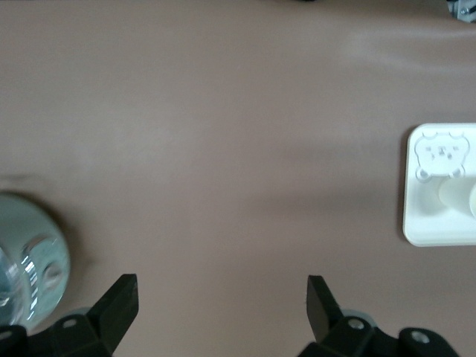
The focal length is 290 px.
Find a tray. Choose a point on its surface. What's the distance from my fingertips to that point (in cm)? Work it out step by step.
Where the fingertips would meet: pixel (222, 290), depth ≈ 16.4 cm
Tray: pixel (431, 222), depth ≈ 53.7 cm
Ahead = object depth - fingertip depth = 53.7 - 16.4 = 37.3 cm
Right of the fingertips ≈ 37.0 cm
Down from the fingertips ≈ 1.5 cm
Distance = √(ahead² + right² + down²) = √(37.3² + 37.0² + 1.5²) = 52.6 cm
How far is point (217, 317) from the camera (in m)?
0.544
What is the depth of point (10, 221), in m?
0.423
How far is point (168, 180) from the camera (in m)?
0.512
